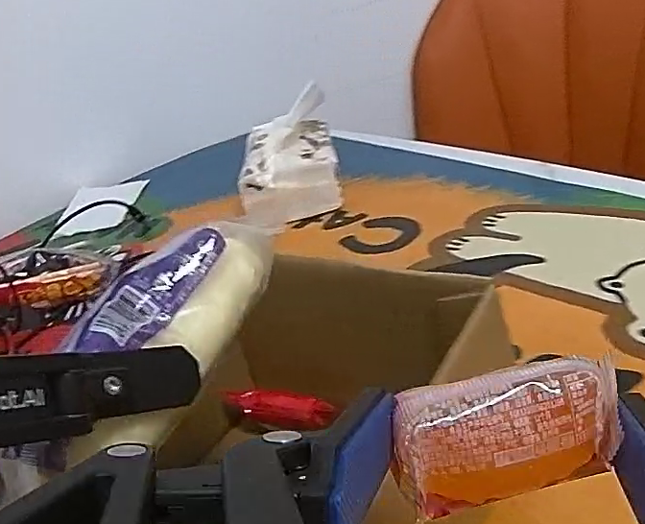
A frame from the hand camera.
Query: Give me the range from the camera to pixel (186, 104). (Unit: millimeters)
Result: 926 millimeters
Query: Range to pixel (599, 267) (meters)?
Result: 0.476 meters
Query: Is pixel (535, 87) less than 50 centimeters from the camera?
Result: No
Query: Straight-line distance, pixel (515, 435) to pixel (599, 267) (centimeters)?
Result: 38.3 centimeters
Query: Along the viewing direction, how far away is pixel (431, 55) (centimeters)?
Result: 111.3 centimeters
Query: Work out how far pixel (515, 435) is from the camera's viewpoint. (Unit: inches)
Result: 5.0 inches
